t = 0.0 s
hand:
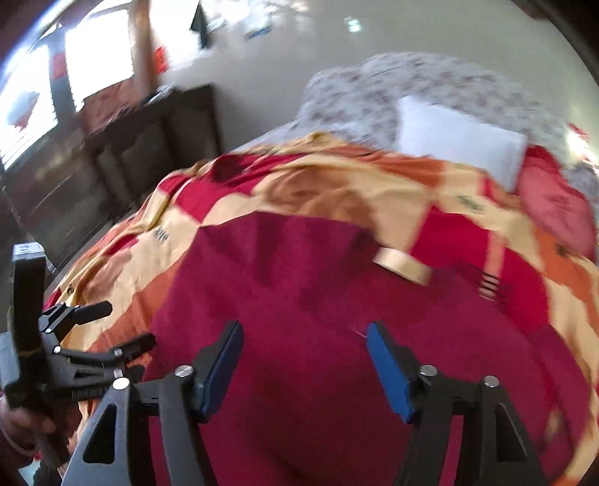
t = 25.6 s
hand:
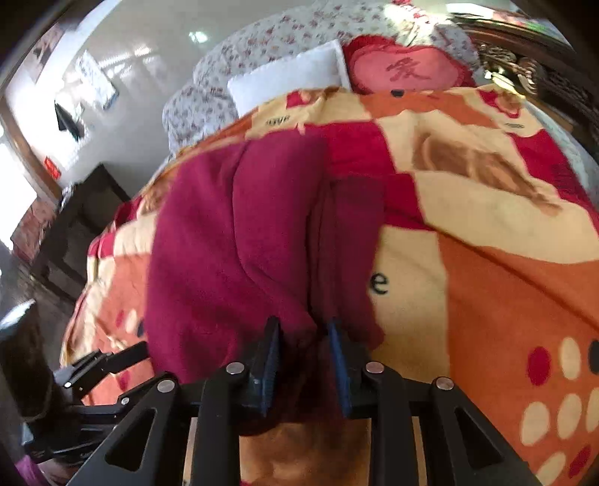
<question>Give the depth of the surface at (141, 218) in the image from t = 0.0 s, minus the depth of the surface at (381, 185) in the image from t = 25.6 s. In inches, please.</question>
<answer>8.7</answer>
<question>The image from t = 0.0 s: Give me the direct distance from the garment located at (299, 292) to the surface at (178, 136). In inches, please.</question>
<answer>88.3</answer>
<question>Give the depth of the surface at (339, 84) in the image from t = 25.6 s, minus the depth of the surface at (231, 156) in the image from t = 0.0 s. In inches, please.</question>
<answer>3.3</answer>
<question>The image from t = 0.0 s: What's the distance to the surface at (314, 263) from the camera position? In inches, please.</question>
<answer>8.8</answer>
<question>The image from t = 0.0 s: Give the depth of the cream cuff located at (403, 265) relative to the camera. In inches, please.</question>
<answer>8.2</answer>
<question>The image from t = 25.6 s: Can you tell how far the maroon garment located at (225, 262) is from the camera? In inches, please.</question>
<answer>6.0</answer>
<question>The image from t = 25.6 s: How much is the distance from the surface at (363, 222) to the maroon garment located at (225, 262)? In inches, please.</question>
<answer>4.2</answer>
